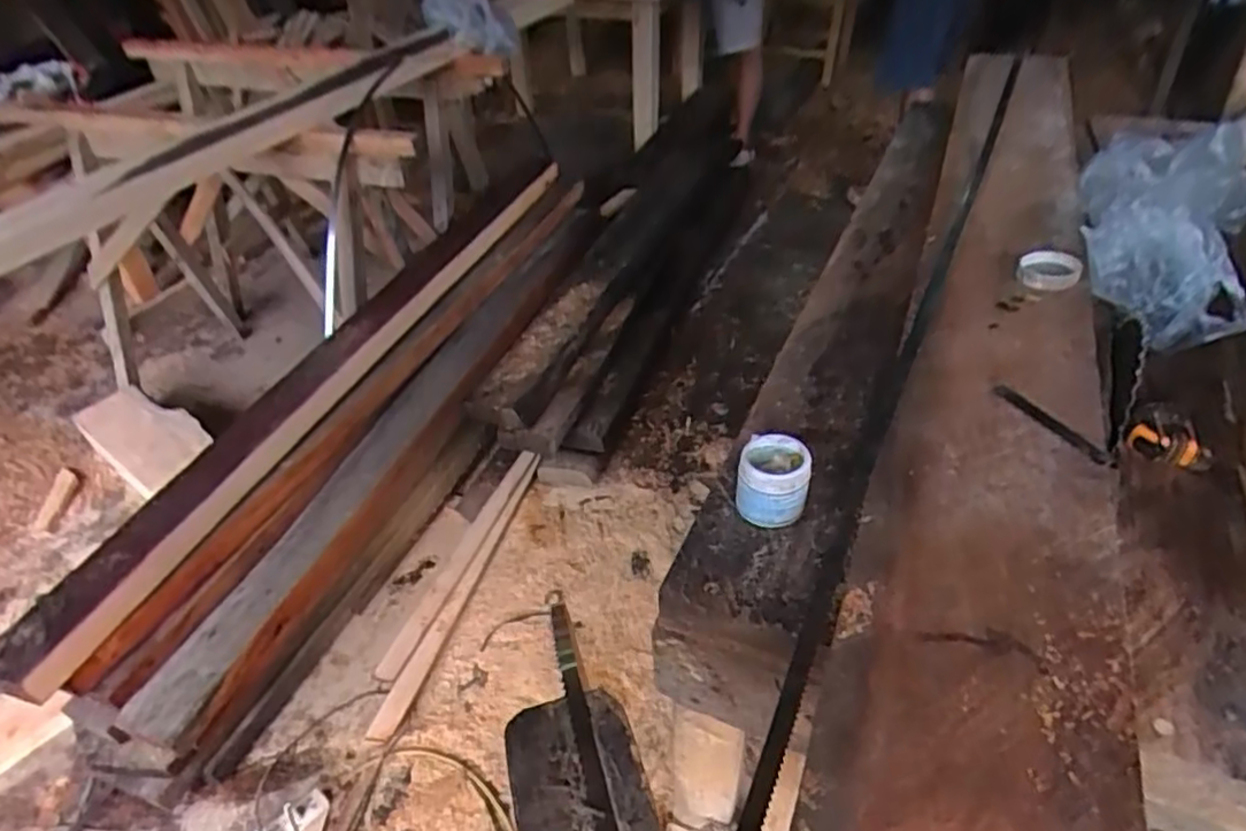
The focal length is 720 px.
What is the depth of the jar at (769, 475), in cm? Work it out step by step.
Edge pixels: (773, 433), (773, 529)
True size ≈ 9.8 cm
Size in pixels = 529 - 433 = 96 px
Depth = focal length * true size / size in pixels = 720 * 9.8 / 96 = 73.5 cm
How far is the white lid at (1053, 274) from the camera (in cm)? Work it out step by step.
Edge pixels: (1016, 268), (1083, 273)
True size ≈ 8.5 cm
Size in pixels = sqrt((1083 - 1016)^2 + (273 - 268)^2) = 67 px
Depth = focal length * true size / size in pixels = 720 * 8.5 / 67 = 91.3 cm
